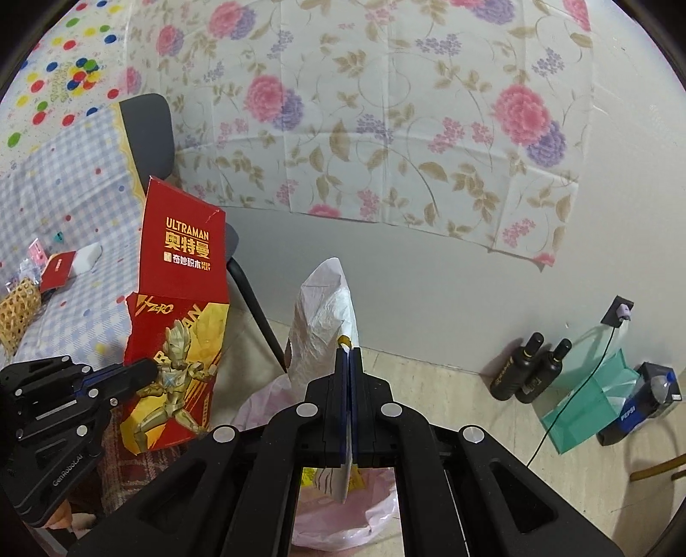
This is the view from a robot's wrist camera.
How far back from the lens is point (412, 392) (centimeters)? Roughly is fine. 67
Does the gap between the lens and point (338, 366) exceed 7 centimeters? yes
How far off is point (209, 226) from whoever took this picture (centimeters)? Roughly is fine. 17
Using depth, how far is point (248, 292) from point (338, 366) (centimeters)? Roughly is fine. 33
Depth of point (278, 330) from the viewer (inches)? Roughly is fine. 33
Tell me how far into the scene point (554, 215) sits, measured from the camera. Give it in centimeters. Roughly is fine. 37
